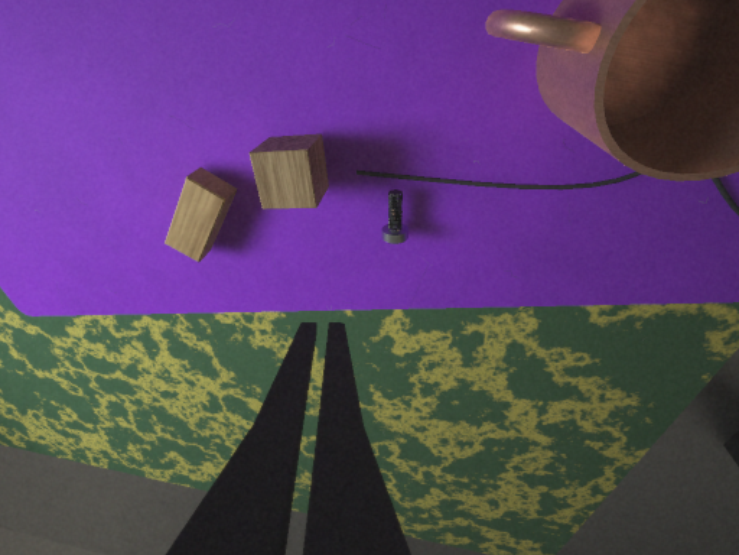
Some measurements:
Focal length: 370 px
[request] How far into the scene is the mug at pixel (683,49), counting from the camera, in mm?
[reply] 190 millimetres
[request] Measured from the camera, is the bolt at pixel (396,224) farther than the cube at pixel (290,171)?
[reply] Yes
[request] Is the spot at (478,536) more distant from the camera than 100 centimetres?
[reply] No
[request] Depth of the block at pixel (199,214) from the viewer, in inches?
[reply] 10.2 inches
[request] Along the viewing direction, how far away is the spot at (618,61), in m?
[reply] 0.195 metres
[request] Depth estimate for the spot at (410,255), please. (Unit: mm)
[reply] 284 millimetres
